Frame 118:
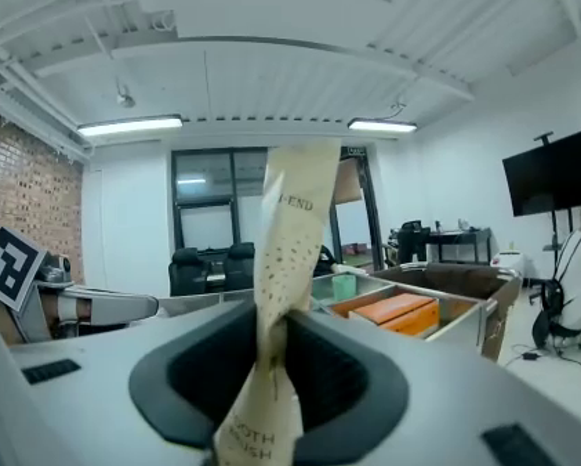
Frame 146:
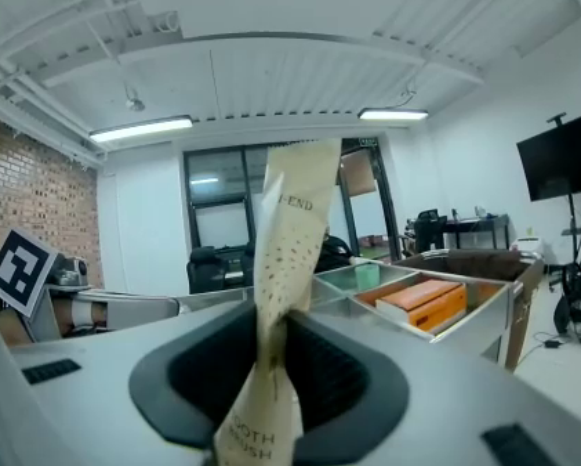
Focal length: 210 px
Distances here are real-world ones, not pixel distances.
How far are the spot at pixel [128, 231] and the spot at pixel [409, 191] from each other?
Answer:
4.48 metres
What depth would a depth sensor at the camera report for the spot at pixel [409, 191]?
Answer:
3.29 metres
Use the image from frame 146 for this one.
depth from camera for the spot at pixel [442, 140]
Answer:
2.92 metres
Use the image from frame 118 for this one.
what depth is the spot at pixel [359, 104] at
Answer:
2.62 metres
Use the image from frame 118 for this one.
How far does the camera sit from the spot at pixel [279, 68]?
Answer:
1.75 metres
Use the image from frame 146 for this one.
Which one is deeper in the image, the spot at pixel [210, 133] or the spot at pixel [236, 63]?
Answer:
The spot at pixel [210, 133]
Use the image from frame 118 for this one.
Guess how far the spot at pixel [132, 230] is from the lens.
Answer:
2.39 metres
